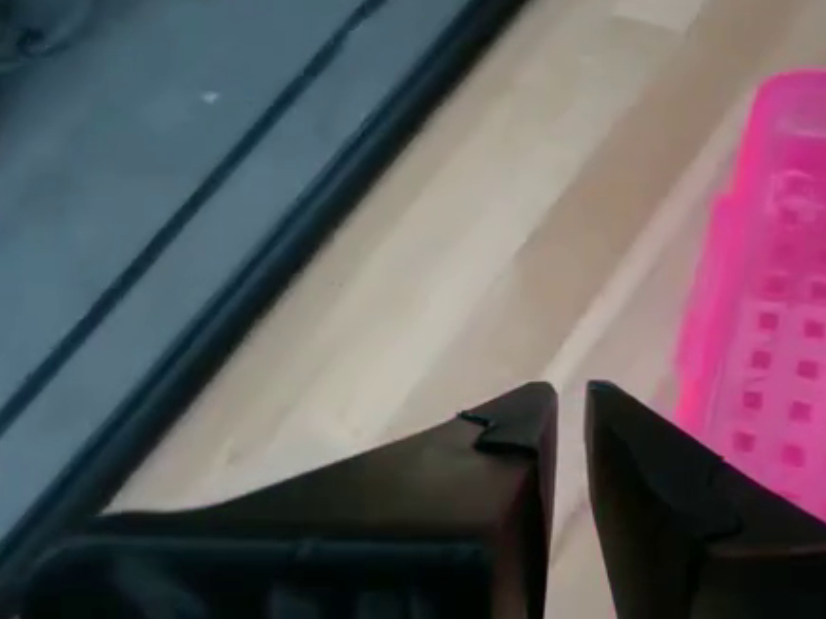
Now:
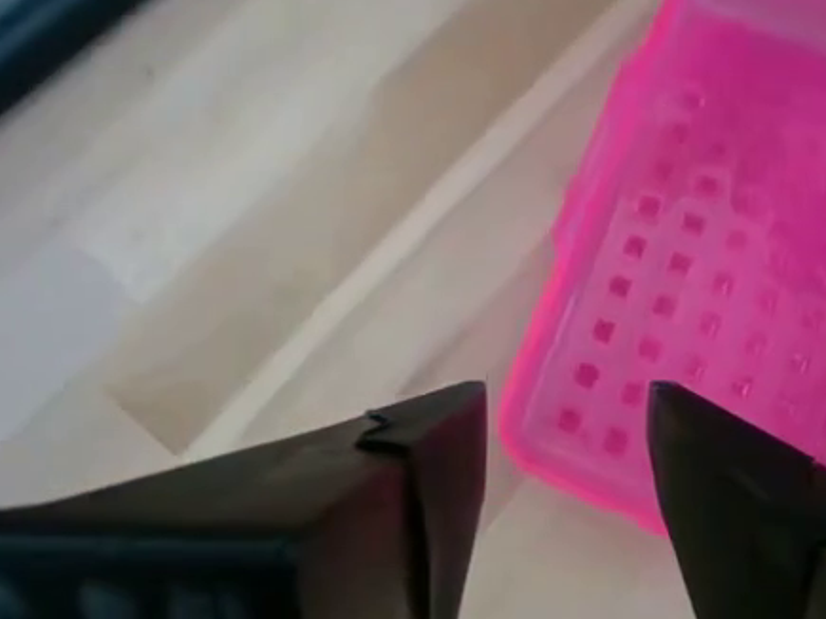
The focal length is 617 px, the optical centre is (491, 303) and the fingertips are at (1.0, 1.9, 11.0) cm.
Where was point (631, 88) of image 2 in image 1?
[728, 218]
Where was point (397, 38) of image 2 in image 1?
[526, 214]
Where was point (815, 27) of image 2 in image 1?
out of view
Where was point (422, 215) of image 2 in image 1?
[563, 361]
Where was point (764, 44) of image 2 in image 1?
out of view
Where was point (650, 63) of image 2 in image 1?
[743, 192]
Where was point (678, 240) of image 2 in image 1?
[803, 347]
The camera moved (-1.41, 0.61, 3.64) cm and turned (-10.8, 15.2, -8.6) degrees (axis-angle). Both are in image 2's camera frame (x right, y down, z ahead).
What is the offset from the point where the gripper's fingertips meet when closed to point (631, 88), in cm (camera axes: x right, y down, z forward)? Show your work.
Same point in image 1: (728, 218)
Lens distortion: small
Without the rotation = (728, 218) rotated by (10.8, -15.2, 8.6) degrees = (578, 129)
Parallax in x = 578 - 631 = -53 px
Pixels from centre = 578 - 491 = 87 px
Depth = (focal length × move right - pixels from centre × move ahead) / parallax = (617 × (-1.41) - 87 × 3.64) / (-53) = (-869.97 - 316.68) / (-53) = -1186.65 / (-53) = 22.4 cm
Right of the camera = (x - centre x) × depth / focal length = (631 - 491) × 22.4 / 617 = 5.1 cm
Down from the camera = (y - centre y) × depth / focal length = (88 - 303) × 22.4 / 617 = -7.8 cm
Offset = (right, down, depth) - fingertips = (5.1, -7.8, 22.4) - (1.0, 1.9, 11.0) = (4.1, -9.7, 11.4) cm
Between the fingers? no
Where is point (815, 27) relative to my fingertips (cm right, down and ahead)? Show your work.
Same point in image 1: out of view, so can't triangulate
Depth ≈ 24.7 cm
Right of the camera ≈ 13.2 cm
Down from the camera ≈ -11.2 cm
Offset = (right, down, depth) - fingertips = (13.2, -11.2, 24.7) - (1.0, 1.9, 11.0) = (12.2, -13.1, 13.7) cm
Between the fingers? no
